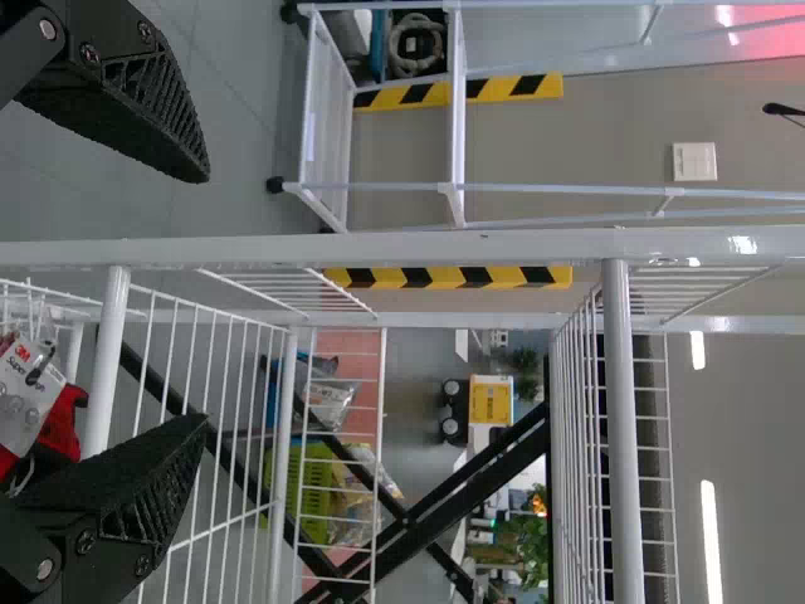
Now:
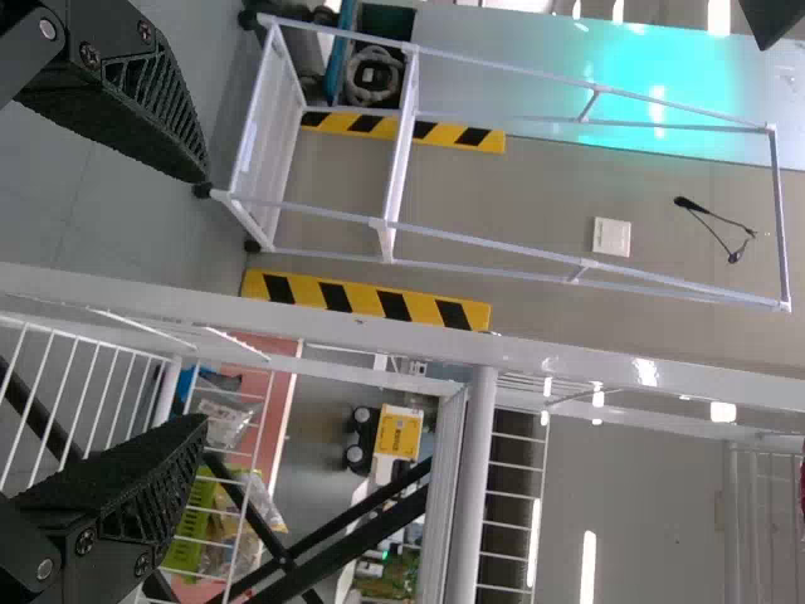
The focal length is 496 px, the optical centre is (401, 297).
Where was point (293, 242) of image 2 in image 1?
[365, 224]
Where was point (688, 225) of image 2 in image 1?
[784, 134]
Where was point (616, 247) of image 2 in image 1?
[701, 172]
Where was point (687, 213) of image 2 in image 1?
[781, 120]
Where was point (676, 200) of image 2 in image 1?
[765, 108]
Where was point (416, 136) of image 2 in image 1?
[469, 96]
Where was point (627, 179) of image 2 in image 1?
[703, 96]
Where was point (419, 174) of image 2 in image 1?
[478, 133]
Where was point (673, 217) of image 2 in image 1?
[764, 127]
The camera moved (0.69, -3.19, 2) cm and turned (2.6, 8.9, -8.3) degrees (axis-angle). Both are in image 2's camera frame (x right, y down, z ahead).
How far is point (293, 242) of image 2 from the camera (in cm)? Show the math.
In image 1: (365, 224)
Lens distortion: small
Corrected for the turn = (365, 224) rotated by (-2.6, -8.9, 8.3) degrees = (296, 235)
Parallax in y = 235 − 242 = -7 px, too small to triangulate
Depth ≈ 169.5 cm
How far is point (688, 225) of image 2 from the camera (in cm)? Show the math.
In image 1: (784, 134)
Lens distortion: small
Corrected for the turn = (784, 134) rotated by (-2.6, -8.9, 8.3) degrees = (686, 219)
Parallax in y = 219 − 225 = -6 px, too small to triangulate
Depth ≈ 165.4 cm
